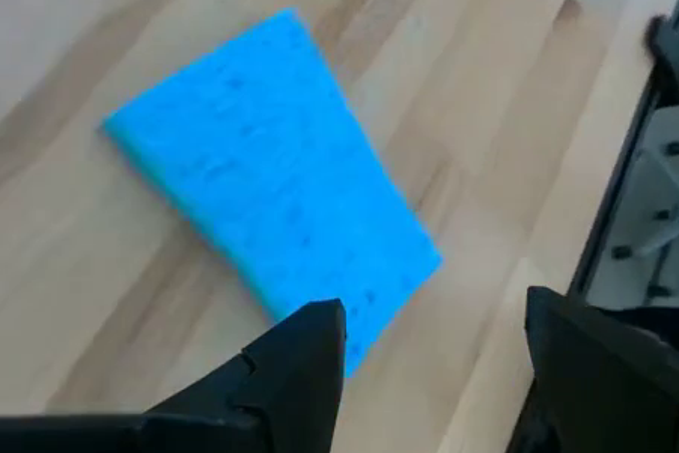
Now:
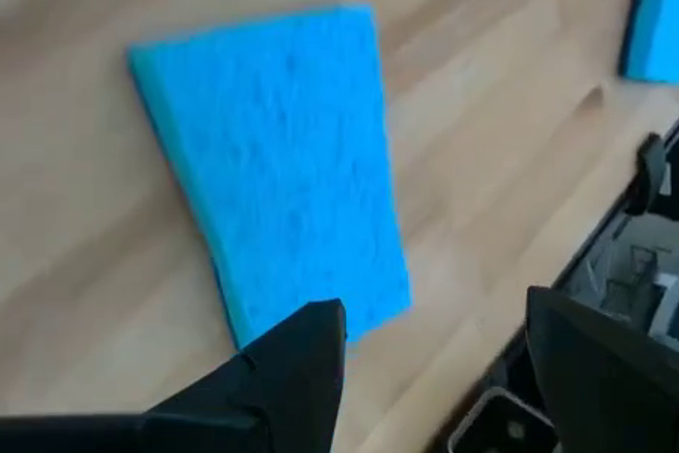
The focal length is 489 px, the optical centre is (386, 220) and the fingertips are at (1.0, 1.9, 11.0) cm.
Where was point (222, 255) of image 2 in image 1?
[241, 269]
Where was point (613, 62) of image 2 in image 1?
out of view
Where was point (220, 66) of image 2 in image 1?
[178, 105]
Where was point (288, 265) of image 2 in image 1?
[304, 260]
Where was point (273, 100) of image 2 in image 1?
[235, 118]
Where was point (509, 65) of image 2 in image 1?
[462, 8]
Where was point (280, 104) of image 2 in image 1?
[242, 120]
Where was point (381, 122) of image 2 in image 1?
[343, 101]
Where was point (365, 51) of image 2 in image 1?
[302, 48]
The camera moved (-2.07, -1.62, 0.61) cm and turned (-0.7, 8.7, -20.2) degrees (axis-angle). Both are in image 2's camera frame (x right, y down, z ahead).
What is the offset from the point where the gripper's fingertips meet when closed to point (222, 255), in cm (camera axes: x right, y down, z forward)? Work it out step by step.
Match in image 1: (241, 269)
Lens distortion: small
Corrected for the turn = (241, 269) rotated by (0.7, -8.7, 20.2) degrees = (150, 196)
Shift in x = 150 - 222 = -72 px
Pixels from centre = 150 - 386 = -236 px
Depth = (focal length * move right - pixels from centre * move ahead) / shift = (489 * (-2.07) - (-236) * 0.61) / (-72) = (-1012.23 - (-143.96)) / (-72) = -868.27 / (-72) = 12.1 cm
Right of the camera = (x - centre x) * depth / focal length = (222 - 386) * 12.1 / 489 = -4.1 cm
Down from the camera = (y - centre y) * depth / focal length = (255 - 220) * 12.1 / 489 = 0.9 cm
From the fingertips = (right, down, depth) - fingertips = (-4.1, 0.9, 12.1) - (1.0, 1.9, 11.0) = (-5.1, -1.0, 1.1) cm
If I closed now, would that point be between the fingertips? no
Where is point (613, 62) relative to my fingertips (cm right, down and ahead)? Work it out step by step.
Match in image 1: out of view, so can't triangulate
Depth by eye ≈ 26.9 cm
Right of the camera ≈ 12.6 cm
Down from the camera ≈ -8.8 cm
From the fingertips = (right, down, depth) - fingertips = (12.6, -8.8, 26.9) - (1.0, 1.9, 11.0) = (11.6, -10.7, 15.9) cm
If I closed now, would that point be between the fingertips? no
